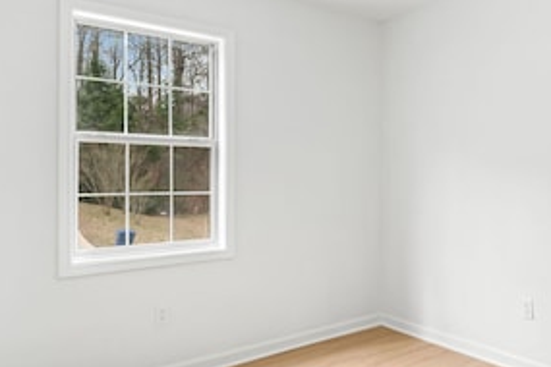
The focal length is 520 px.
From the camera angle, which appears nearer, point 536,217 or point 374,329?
point 536,217

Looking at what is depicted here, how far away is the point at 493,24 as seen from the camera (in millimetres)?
3396

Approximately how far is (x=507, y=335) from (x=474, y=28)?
2189mm

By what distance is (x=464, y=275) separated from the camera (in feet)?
12.1

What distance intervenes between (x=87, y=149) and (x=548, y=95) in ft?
9.38

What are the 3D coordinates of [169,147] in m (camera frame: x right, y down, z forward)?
(-0.66, -0.25, 3.72)

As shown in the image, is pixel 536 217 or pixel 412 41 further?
pixel 412 41

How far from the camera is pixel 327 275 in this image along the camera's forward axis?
4247mm

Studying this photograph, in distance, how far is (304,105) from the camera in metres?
4.13

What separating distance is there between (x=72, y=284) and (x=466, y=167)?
2627 mm

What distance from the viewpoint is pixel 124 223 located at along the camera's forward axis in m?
3.58

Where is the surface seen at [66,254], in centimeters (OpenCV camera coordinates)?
(-111, 39, 329)

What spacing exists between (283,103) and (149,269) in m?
1.49

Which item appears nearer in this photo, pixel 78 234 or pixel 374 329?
pixel 78 234

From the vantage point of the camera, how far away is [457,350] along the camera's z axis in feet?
12.2

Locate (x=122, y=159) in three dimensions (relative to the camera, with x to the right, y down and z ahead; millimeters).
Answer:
(-899, -160, 3566)

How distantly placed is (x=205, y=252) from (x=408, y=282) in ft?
5.45

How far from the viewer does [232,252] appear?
383 cm

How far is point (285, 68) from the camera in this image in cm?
404

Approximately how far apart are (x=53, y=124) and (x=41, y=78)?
260 mm

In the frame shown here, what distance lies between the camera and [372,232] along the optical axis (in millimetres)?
4484
